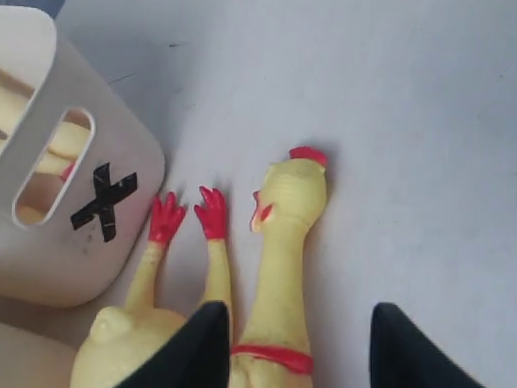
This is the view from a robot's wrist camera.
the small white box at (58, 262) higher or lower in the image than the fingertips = higher
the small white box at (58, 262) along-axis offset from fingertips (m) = 0.186
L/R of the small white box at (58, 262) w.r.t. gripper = left
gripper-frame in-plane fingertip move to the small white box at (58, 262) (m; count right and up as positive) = (-0.155, -0.075)
